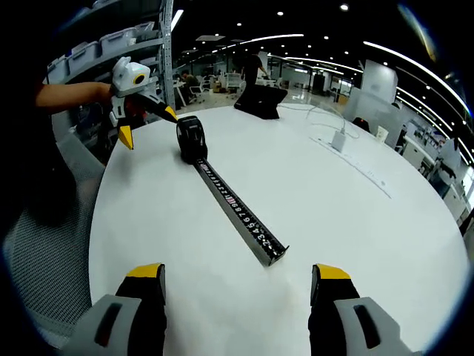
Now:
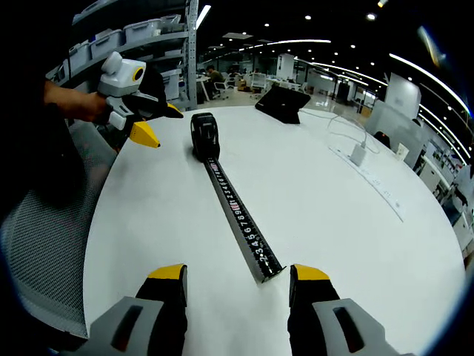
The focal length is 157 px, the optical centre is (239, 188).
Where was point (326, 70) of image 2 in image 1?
[301, 63]
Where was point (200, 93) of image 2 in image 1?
[177, 98]
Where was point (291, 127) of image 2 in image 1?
[271, 122]
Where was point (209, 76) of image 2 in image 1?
[185, 81]
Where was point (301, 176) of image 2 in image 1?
[287, 166]
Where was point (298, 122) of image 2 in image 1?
[277, 117]
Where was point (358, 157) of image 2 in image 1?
[338, 143]
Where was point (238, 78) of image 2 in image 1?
[213, 80]
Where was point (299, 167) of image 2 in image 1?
[284, 158]
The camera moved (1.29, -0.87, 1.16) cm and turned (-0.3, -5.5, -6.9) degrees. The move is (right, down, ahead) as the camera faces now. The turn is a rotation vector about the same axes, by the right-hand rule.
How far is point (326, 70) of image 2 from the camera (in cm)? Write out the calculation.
Same point in image 1: (301, 63)
Lens distortion: too large to triangulate
Depth by eye ~ 387.1 cm
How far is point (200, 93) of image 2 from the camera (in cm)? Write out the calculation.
Same point in image 1: (177, 98)
Lens distortion: too large to triangulate
Depth by eye ~ 318.2 cm
